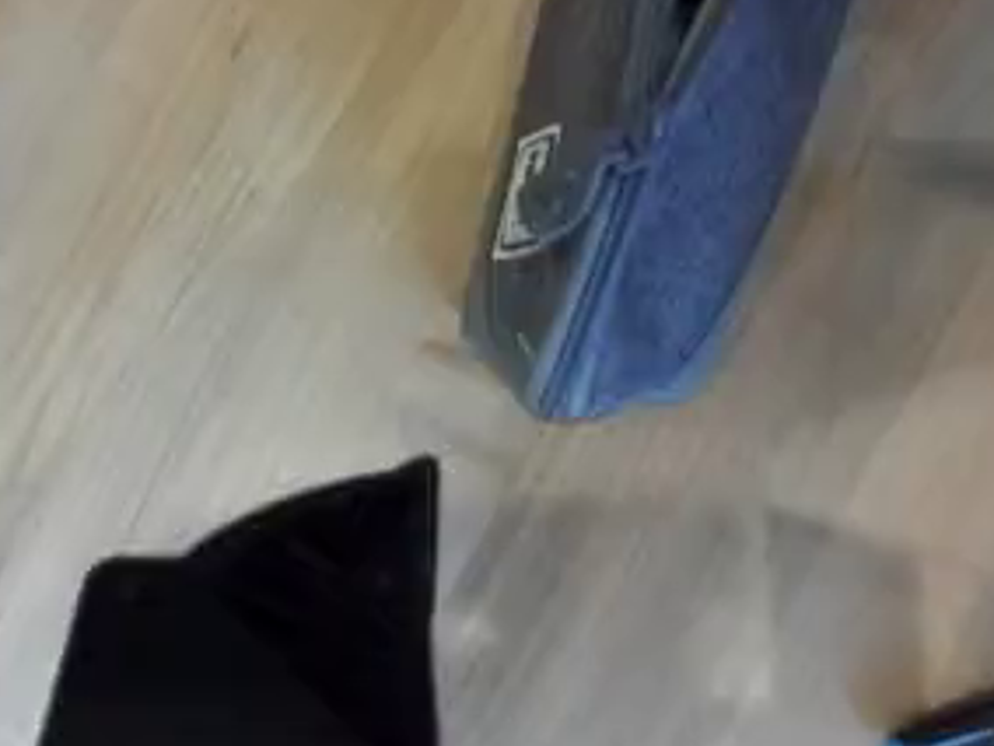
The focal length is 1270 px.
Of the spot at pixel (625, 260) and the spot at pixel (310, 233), the spot at pixel (310, 233) is lower.
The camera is 15 in above the work surface.
